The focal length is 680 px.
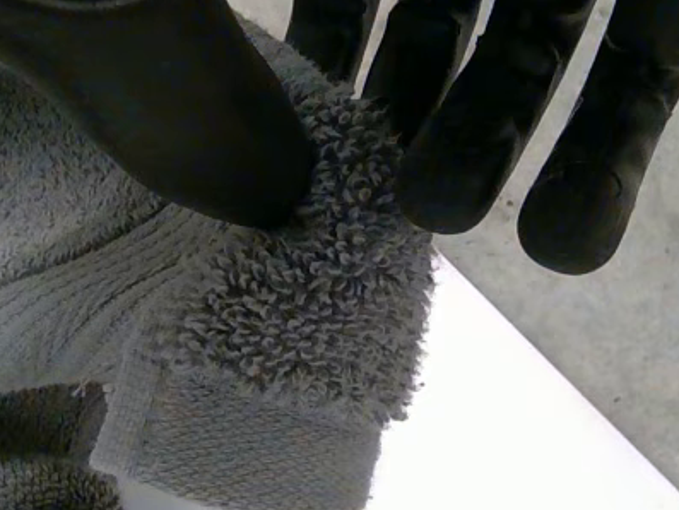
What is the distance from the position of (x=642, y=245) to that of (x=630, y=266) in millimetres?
20

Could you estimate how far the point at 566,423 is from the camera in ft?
1.73

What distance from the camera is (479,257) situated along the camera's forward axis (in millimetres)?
614

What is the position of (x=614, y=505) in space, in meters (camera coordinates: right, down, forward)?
(0.196, 0.178, 0.467)

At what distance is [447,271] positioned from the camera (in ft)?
1.99

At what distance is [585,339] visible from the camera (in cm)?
58.1

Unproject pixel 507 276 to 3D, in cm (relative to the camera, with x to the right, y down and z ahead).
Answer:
(15.1, 1.9, 60.5)

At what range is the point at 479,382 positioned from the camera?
0.50 m

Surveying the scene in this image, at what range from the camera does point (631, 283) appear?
1.827ft

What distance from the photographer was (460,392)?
48.0 cm

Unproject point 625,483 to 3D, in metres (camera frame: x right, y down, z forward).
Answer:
(0.219, 0.175, 0.504)

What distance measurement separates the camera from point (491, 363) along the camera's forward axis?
0.53m

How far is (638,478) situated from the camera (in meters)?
0.53
